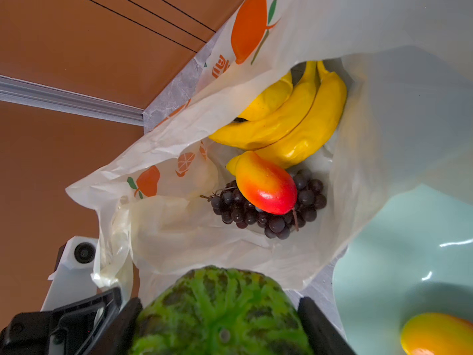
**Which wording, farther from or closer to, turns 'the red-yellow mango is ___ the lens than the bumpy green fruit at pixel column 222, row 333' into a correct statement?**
farther from

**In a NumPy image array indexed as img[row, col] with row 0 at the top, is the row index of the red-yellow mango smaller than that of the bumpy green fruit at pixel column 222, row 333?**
yes

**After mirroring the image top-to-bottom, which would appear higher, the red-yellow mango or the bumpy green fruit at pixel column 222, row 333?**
the bumpy green fruit

